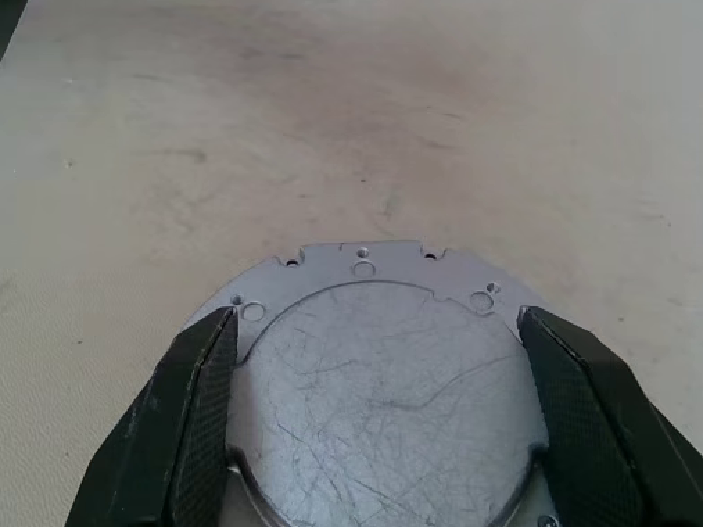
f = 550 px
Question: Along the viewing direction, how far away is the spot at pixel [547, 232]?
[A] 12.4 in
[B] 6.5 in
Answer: B

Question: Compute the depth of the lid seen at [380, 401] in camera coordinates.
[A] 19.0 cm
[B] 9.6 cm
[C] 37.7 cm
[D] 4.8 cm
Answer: B

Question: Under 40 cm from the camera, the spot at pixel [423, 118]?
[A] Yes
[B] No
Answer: A

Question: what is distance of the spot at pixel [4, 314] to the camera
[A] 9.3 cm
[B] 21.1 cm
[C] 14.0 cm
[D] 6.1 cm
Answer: C

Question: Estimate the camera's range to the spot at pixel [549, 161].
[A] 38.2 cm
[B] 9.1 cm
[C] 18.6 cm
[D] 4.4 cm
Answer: C

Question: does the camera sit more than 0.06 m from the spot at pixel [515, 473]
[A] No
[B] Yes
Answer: B

